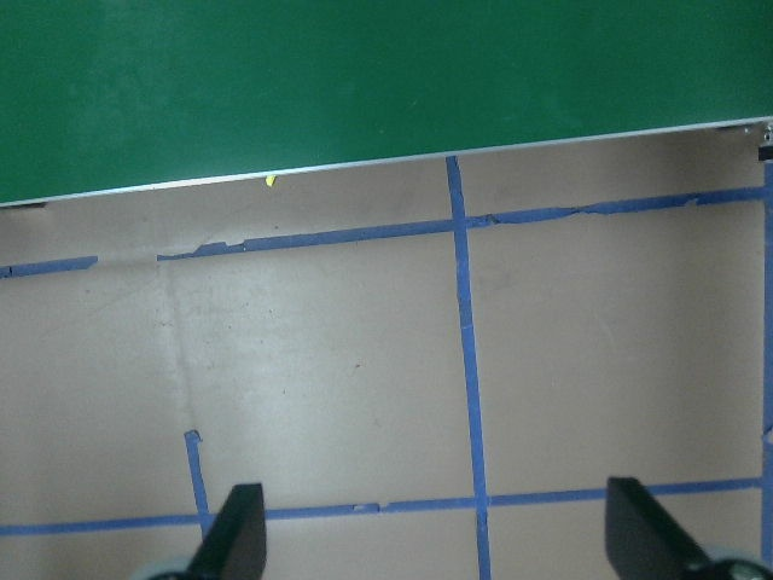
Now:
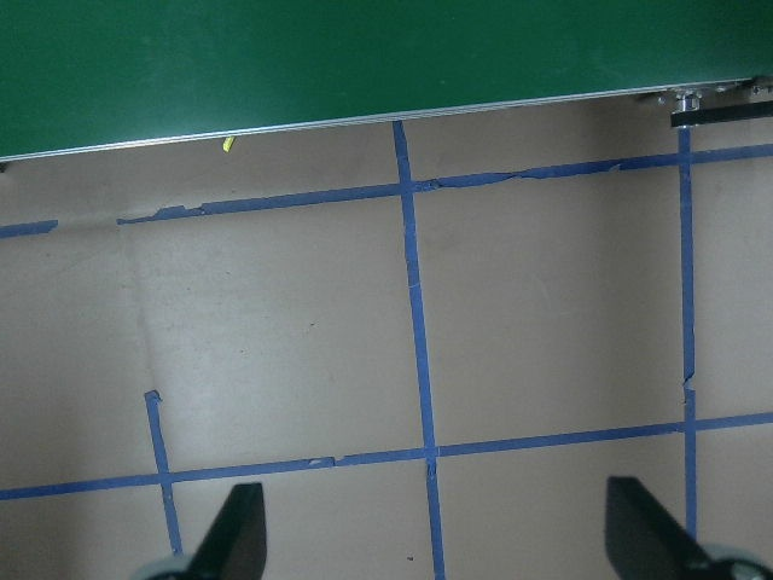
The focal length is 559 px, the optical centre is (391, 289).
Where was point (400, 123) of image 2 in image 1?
[453, 158]
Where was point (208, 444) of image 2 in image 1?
hidden
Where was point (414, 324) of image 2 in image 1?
[466, 368]
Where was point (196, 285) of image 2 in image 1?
[237, 324]
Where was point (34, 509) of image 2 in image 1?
[76, 545]
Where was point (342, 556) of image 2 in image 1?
out of view
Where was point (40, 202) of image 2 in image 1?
[80, 237]
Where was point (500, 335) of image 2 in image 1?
[559, 381]
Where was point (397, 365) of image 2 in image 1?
[447, 410]
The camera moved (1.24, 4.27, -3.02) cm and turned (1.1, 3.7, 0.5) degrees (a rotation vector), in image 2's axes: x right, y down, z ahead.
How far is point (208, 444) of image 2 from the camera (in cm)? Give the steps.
Match in image 1: hidden, so can't triangulate
Depth ≈ 51.4 cm
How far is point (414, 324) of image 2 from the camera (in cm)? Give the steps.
Match in image 1: (466, 368)
Lens distortion: small
Corrected for the turn = (466, 368) rotated by (-1.1, -3.7, -0.5) degrees = (430, 378)
Shift in y = 378 − 324 = 54 px
Pixels from centre = 378 − 289 = 89 px
Depth = (focal length × move down − pixels from centre × move ahead) ÷ shift = (559 × 4.27 − 89 × (-3.02)) ÷ 54 = (2386.93 − (-268.78)) ÷ 54 = 2655.71 ÷ 54 = 49.2 cm
